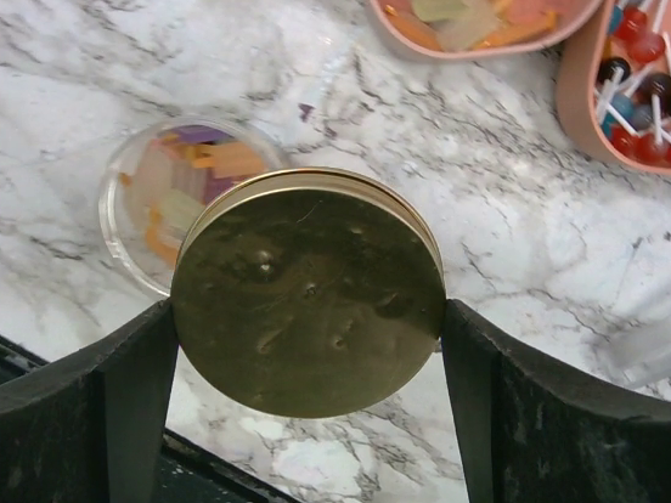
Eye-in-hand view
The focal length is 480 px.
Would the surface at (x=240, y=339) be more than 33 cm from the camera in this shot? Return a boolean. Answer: False
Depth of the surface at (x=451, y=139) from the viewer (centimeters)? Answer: Looks like 24.9 cm.
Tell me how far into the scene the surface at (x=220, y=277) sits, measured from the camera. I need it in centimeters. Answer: Maybe 13.7 cm.
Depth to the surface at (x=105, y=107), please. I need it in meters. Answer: It's 0.249 m away.
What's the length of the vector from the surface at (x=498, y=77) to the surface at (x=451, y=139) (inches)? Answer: About 1.5 in.
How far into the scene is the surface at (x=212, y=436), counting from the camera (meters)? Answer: It's 0.300 m away.
